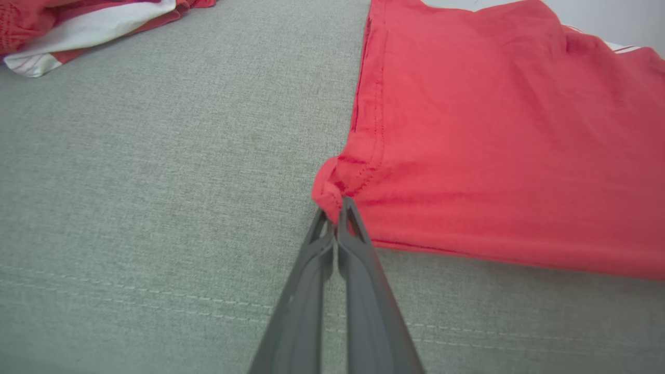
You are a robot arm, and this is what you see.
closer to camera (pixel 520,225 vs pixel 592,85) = Pixel 520,225.
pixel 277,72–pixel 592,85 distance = 0.271 metres.
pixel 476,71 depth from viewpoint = 0.212 metres.
